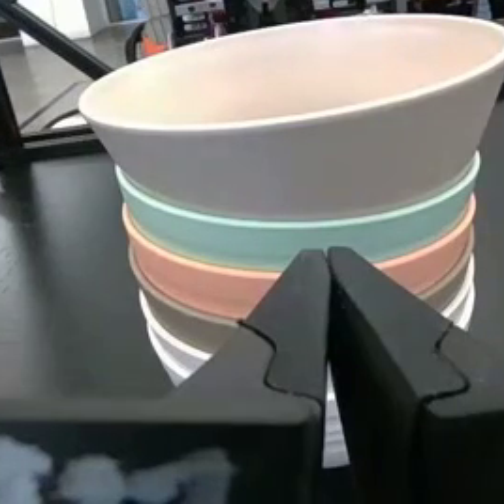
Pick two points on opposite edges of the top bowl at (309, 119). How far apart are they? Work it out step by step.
Actual span ≈ 13.5 cm
Edges: (102, 141), (493, 102)
Apparent span = √((493 - 102)² + (141 - 102)²) = 393 px
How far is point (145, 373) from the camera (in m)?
0.368
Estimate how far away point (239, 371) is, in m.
0.062
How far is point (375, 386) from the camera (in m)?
0.073
